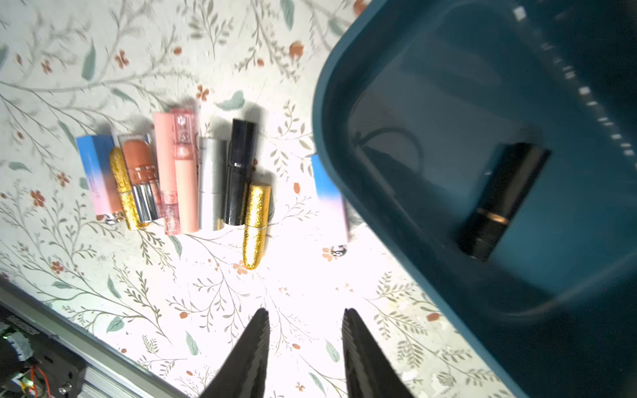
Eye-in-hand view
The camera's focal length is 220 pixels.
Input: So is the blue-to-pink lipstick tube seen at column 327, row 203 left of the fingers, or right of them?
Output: right
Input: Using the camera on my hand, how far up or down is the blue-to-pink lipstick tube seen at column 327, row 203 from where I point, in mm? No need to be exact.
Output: up: 6 mm
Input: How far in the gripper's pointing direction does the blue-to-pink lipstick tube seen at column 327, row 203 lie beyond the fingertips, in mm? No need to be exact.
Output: 89 mm
